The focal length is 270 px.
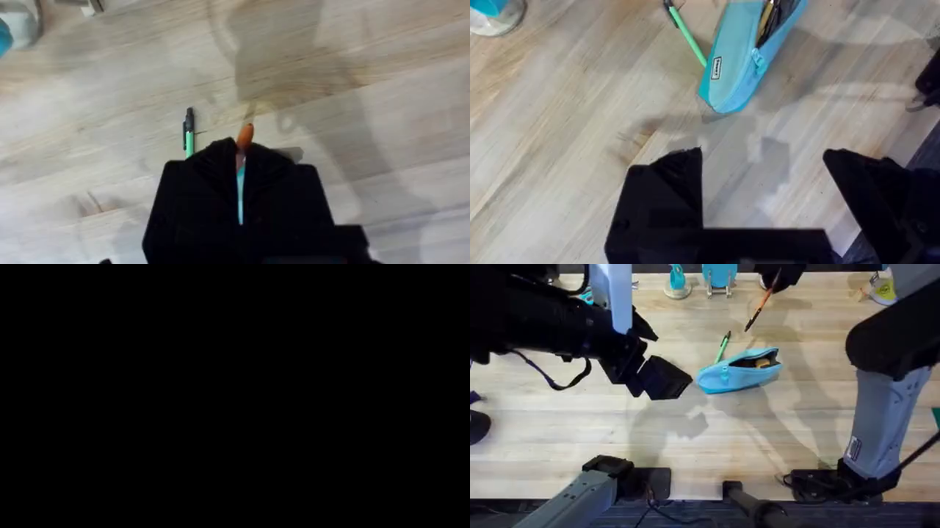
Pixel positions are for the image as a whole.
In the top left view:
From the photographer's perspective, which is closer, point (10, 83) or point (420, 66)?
point (420, 66)

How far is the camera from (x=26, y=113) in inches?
15.62

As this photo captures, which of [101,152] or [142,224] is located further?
[142,224]

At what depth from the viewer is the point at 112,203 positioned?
17.66 inches

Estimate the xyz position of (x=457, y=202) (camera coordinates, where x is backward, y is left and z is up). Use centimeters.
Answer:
(-39.1, -32.0, -10.9)

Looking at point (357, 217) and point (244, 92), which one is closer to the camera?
point (244, 92)

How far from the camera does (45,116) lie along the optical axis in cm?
39.6

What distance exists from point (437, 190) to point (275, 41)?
0.318m

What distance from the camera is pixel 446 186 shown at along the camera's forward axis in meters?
0.382

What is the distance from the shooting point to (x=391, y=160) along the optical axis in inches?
14.73

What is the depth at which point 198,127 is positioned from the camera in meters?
0.380

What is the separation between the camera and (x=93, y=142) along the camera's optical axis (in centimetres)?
40.6

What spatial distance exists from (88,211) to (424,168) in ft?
1.745

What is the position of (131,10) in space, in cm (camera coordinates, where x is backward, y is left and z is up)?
(-32.6, 13.0, 14.3)

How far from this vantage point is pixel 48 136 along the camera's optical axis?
0.410 meters

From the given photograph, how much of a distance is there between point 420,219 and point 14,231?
2.282ft

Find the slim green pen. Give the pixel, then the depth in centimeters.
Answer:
(189, 136), 37.8 centimeters

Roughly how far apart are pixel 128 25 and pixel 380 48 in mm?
306
